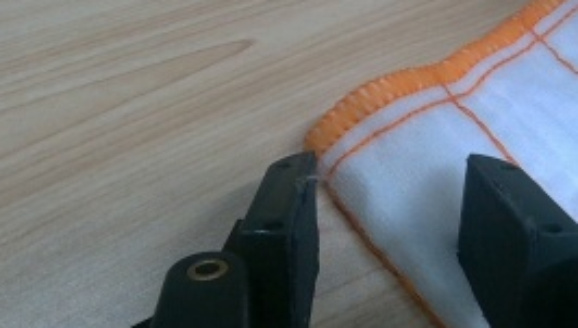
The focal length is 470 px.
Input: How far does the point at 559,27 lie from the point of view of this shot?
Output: 0.136m
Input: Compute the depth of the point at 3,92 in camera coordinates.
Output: 0.131m
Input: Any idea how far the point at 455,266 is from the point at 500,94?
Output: 0.059m
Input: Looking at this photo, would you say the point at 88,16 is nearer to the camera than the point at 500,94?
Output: Nope
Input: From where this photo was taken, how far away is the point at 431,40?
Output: 0.147m
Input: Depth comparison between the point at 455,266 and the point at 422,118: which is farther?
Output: The point at 422,118
